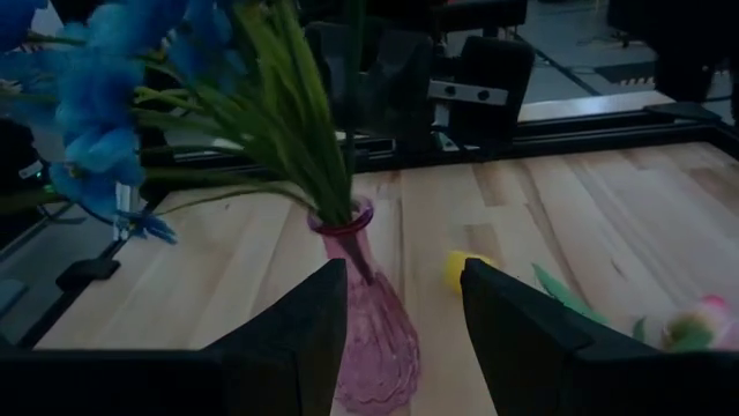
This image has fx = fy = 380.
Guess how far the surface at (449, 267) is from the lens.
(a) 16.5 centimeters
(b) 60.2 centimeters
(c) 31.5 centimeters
(c) 31.5 centimeters
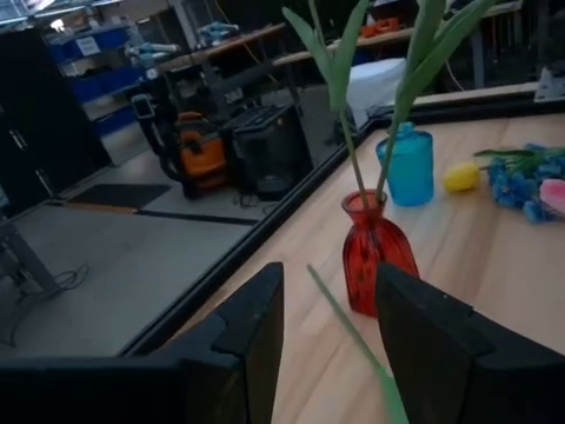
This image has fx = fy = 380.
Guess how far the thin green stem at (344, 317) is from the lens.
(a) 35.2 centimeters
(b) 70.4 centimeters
(a) 35.2 centimeters
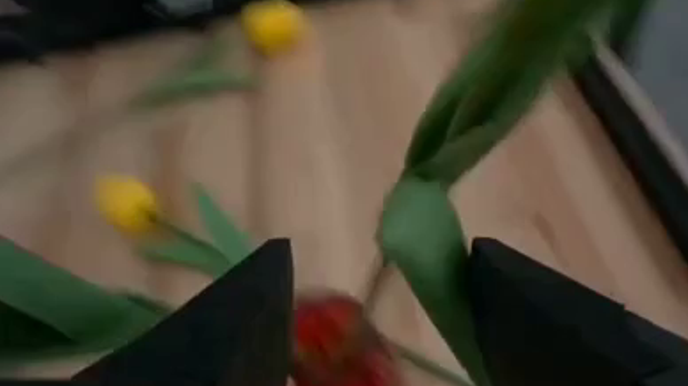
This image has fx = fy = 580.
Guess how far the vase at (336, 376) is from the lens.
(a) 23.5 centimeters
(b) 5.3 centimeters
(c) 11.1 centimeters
(a) 23.5 centimeters
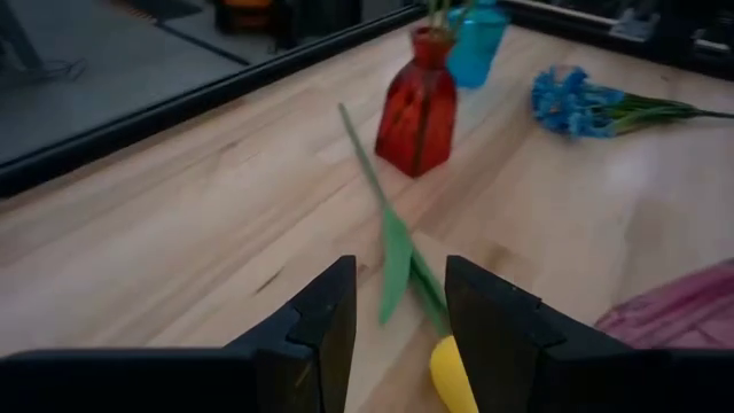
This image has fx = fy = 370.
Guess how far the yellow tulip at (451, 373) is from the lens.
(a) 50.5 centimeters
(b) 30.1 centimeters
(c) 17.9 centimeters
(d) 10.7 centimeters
(c) 17.9 centimeters
